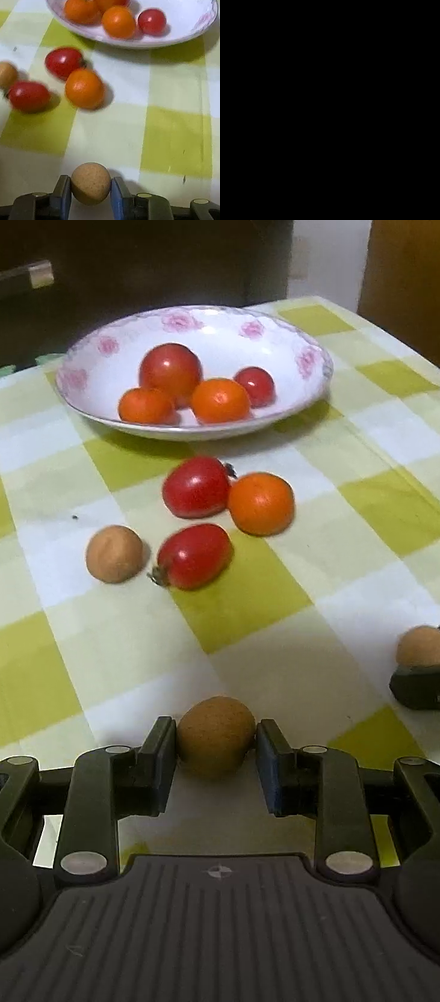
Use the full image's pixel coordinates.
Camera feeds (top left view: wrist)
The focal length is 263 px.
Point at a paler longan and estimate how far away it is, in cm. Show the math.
Pixel: (90, 183)
Endpoints: (91, 162), (91, 205)
Span in pixels = 205 - 162 = 43 px
True span ≈ 2.4 cm
Distance from the camera = focal length × true span / span in pixels = 263 × 2.4 / 43 = 14.7 cm
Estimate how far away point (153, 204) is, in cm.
9.3
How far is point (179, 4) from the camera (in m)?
0.271
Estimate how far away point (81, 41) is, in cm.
25.8
